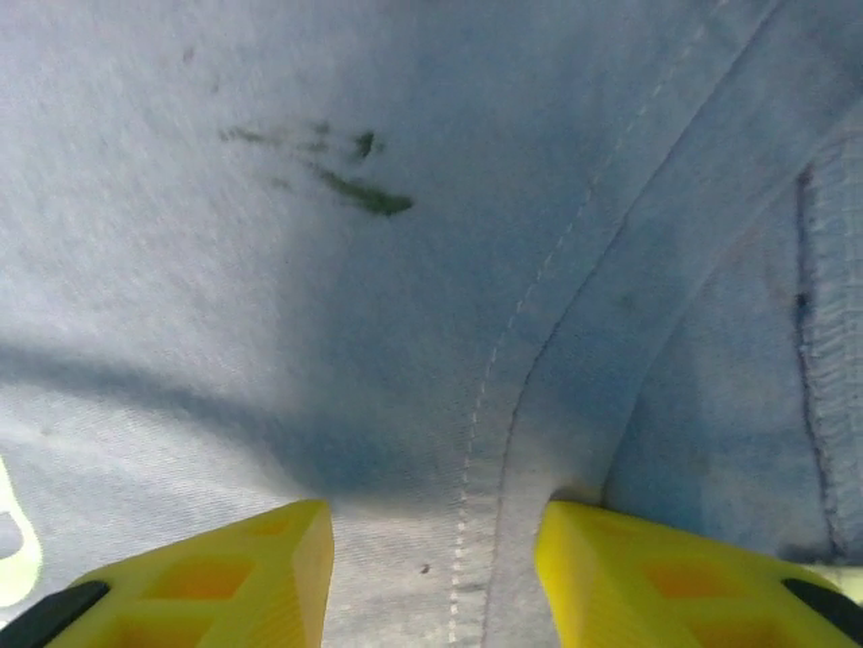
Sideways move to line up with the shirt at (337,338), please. left 1.8cm
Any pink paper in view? no
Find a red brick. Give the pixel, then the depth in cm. no red brick visible
